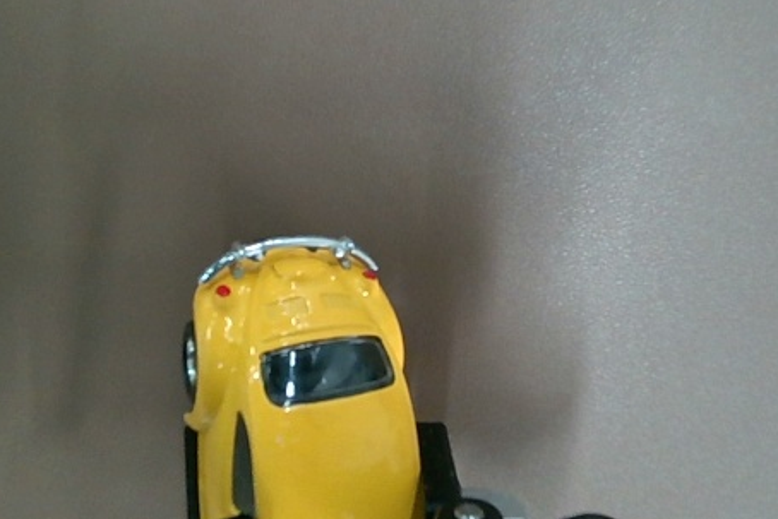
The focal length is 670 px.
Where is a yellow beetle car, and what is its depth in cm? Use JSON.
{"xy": [300, 415], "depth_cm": 12.3}
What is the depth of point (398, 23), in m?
0.158
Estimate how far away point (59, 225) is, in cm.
16.9
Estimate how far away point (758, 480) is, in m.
0.158
